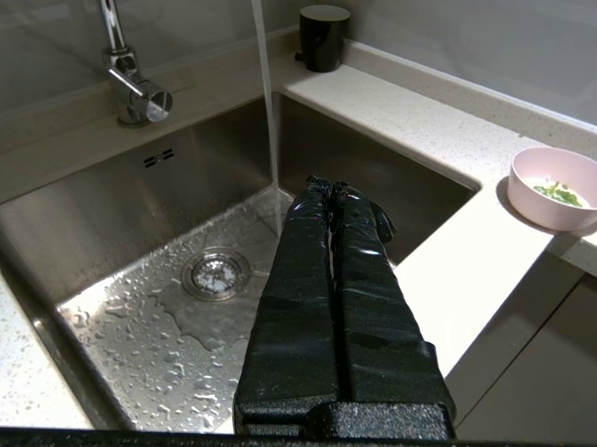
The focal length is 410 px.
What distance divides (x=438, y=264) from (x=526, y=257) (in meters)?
0.10

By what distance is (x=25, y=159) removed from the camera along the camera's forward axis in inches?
21.20

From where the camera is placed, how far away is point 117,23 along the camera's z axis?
51.6cm

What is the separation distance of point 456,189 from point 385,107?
0.649 ft

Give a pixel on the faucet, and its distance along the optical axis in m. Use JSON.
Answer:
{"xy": [134, 92], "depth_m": 0.522}

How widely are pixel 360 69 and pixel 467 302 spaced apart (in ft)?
1.77

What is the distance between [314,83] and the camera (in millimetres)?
733

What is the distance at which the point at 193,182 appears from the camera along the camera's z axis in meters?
0.69

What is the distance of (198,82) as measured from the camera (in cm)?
71.1

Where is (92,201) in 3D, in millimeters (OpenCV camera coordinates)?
(-297, -32, 575)

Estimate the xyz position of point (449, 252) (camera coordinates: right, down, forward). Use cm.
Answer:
(16.0, 3.1, 43.4)

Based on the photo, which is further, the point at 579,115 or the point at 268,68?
the point at 268,68

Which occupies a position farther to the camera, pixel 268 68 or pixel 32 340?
pixel 268 68

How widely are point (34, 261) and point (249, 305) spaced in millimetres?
316

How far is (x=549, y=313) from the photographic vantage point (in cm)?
55.3

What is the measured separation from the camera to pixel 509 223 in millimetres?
479

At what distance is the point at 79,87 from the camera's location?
58.1 cm
